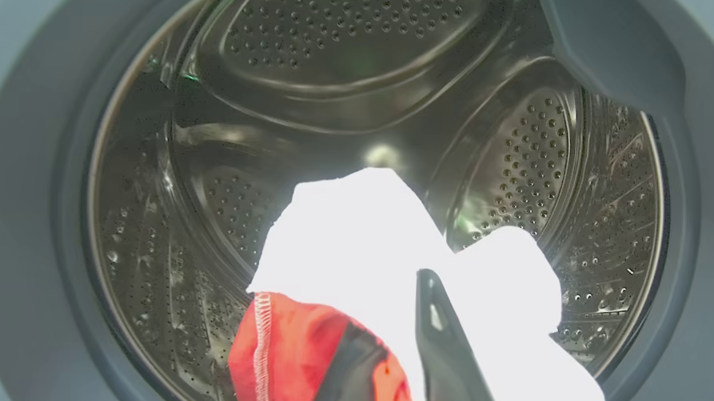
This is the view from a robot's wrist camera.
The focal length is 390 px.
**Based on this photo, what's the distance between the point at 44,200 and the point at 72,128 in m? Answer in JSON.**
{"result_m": 0.031}

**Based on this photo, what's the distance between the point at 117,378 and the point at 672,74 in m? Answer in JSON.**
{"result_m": 0.281}

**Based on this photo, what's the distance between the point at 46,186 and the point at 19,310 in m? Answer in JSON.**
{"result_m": 0.050}

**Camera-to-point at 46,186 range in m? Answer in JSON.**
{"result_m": 0.164}

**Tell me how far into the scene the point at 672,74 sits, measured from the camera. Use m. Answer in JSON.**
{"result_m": 0.107}

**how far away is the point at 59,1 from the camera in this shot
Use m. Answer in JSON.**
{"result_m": 0.107}

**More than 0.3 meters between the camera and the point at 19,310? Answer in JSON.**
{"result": false}

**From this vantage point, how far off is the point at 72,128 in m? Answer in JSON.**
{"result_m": 0.165}

